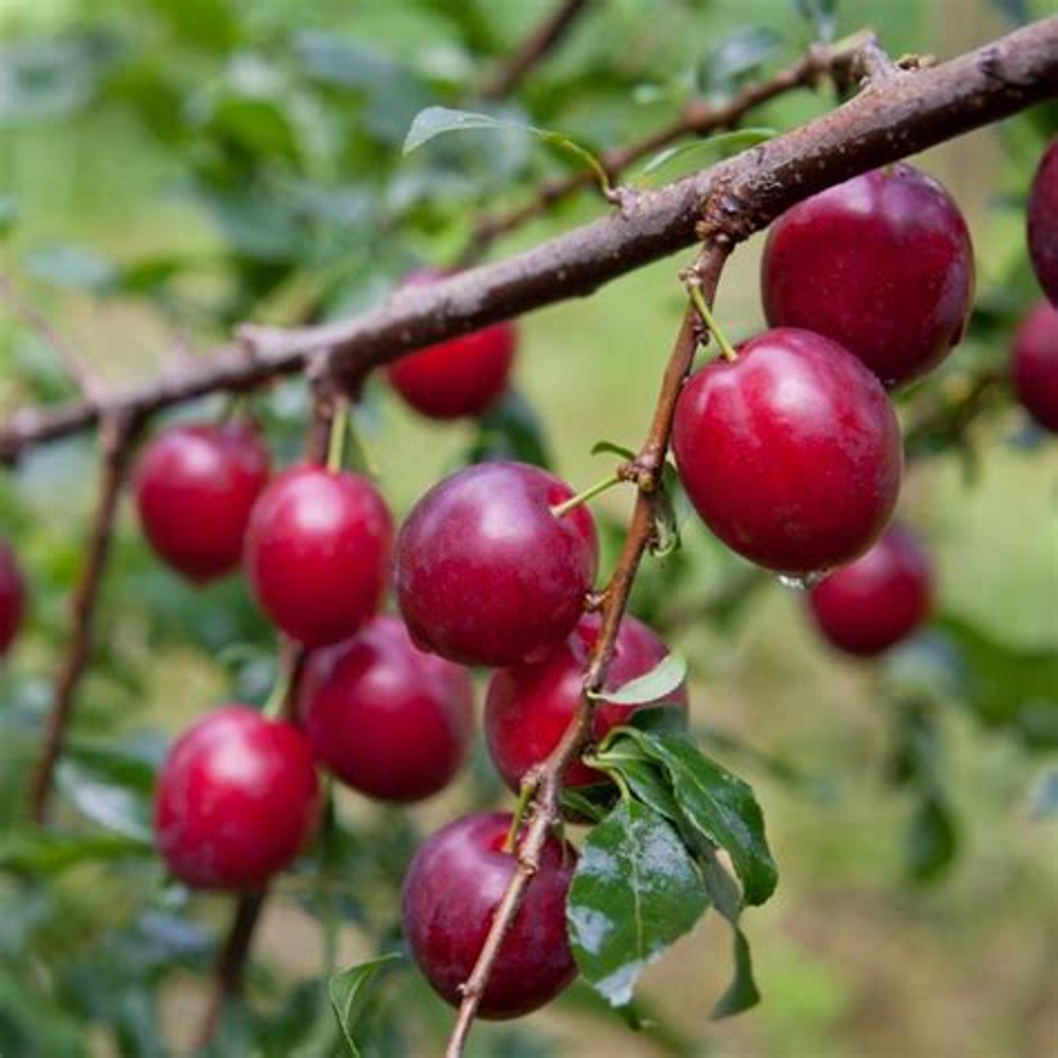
Is the small unripe plum at pixel <789, 451> more than 3 inches in width? (yes/no)
Answer: no
Estimate how far from the lens the green leaf at pixel <487, 121> is. Answer in inches. A rough figure will do. Spell it out.
Answer: thirteen inches
